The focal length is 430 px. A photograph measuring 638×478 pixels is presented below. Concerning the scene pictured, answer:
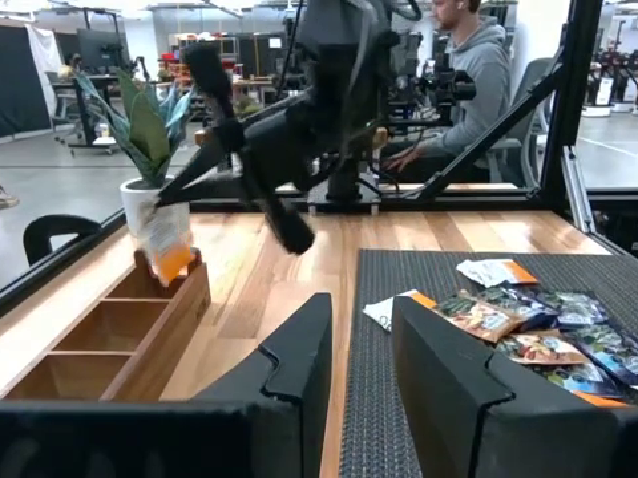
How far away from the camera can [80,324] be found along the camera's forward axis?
36.4 cm

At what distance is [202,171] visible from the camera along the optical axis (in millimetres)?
358

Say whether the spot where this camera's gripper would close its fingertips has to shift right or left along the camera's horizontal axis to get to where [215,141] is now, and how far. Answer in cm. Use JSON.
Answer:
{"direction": "left", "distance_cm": 9.5}

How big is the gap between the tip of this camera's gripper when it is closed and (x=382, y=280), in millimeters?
409

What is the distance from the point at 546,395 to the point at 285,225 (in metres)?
0.33

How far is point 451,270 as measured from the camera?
530 mm

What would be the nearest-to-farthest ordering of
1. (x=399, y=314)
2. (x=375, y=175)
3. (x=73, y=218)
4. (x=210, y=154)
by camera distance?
(x=399, y=314) < (x=210, y=154) < (x=73, y=218) < (x=375, y=175)

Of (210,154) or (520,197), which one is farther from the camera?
(520,197)

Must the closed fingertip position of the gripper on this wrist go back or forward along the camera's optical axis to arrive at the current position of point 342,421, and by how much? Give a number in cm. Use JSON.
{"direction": "forward", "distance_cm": 20.1}

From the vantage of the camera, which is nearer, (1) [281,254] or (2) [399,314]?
(2) [399,314]

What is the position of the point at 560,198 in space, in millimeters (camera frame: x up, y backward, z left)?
(69, -717, -411)

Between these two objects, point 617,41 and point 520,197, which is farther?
point 617,41

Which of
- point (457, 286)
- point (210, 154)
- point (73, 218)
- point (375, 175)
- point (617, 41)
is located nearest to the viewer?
point (210, 154)

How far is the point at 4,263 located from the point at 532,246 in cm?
282.6

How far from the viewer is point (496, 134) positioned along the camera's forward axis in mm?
676

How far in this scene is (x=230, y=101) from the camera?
34.9 centimetres

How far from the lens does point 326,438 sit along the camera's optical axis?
295 millimetres

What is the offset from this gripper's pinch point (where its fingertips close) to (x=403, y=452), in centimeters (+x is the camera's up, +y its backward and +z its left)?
(-12.1, -17.2, -4.3)

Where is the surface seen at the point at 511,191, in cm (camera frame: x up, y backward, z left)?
(8.6, -77.1, -35.0)

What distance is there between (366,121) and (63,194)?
359.0 centimetres

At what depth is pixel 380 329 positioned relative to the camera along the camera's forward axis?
1.363 feet

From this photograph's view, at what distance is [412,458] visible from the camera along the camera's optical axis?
276mm

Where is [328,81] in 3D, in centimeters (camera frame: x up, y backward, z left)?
(12.0, -33.0, -0.8)

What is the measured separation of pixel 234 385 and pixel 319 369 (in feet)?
0.05

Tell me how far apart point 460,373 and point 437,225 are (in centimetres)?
64.0

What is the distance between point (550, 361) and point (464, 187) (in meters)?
0.50

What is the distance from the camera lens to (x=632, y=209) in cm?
73.6
